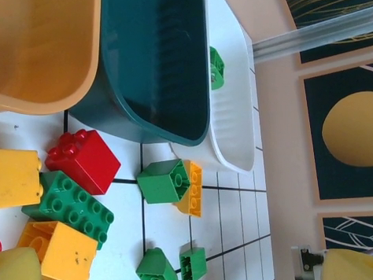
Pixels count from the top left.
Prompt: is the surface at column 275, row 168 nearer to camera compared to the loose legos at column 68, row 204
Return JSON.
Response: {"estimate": false}

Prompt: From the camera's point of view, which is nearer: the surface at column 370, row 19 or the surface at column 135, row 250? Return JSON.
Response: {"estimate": "surface at column 135, row 250"}

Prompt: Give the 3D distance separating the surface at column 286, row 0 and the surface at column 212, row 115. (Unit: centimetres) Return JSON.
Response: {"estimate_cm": 36.2}

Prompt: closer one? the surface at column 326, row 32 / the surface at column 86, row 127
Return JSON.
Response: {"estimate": "surface at column 86, row 127"}

